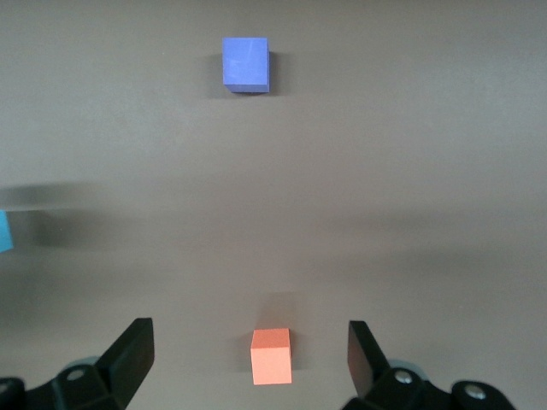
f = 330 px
deeper object, the purple block located at (245, 64) vs the orange block located at (271, 355):
The orange block
the orange block located at (271, 355) span across:
6.3 centimetres
distance camera to the blue block located at (4, 231):
54.0 centimetres
